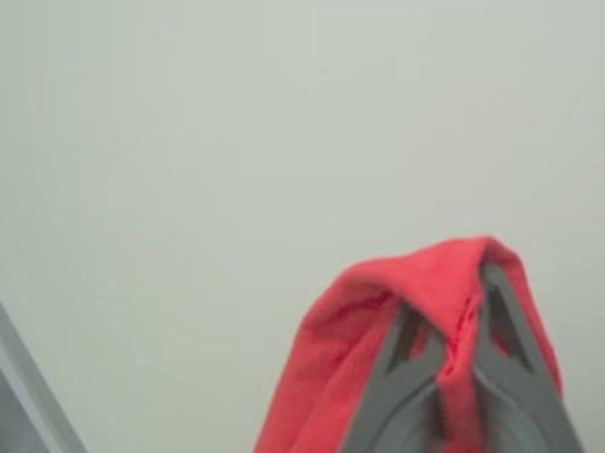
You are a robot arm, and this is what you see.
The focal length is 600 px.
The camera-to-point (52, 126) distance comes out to 28.4 inches.
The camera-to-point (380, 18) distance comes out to 21.7 inches.
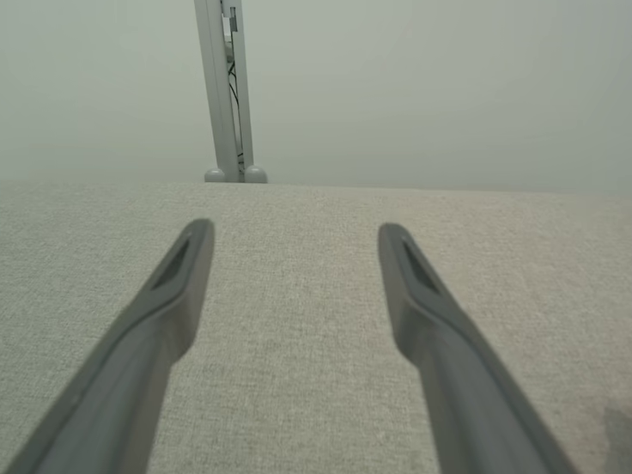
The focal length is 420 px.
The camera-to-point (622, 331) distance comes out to 10.2 inches.
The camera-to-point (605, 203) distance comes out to 15.8 inches.
